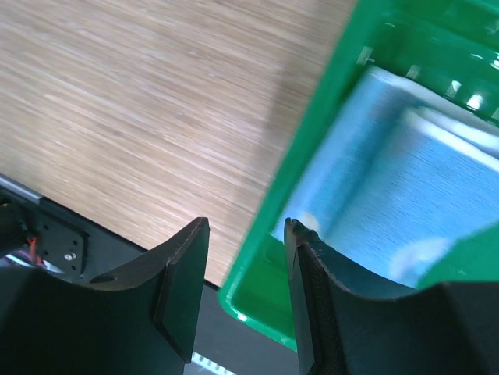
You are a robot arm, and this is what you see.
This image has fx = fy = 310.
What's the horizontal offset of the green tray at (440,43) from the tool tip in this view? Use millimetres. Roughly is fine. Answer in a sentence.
The lateral shift required before the jaws line up with the green tray at (440,43) is 117 millimeters right.
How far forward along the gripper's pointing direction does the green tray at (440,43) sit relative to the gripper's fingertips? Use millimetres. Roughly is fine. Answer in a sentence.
The forward distance from the fingertips along the tool axis to the green tray at (440,43) is 101 millimeters.
